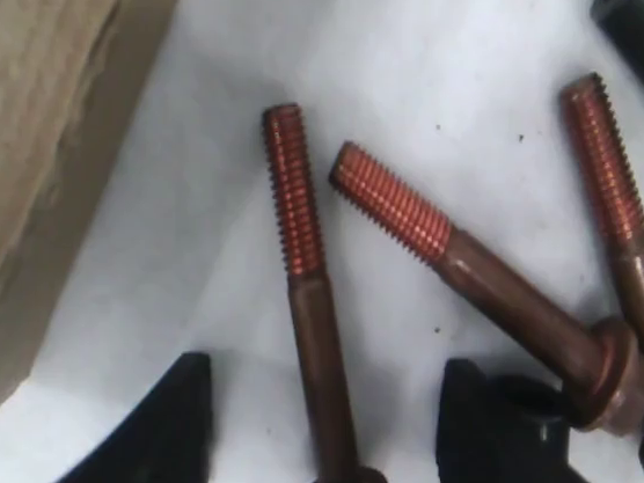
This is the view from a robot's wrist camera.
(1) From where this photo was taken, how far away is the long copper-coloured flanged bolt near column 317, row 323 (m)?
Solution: 0.109 m.
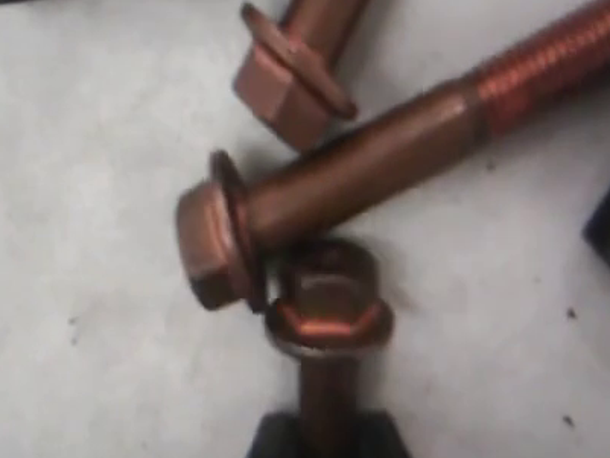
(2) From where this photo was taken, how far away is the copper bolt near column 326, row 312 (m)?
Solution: 0.100 m.
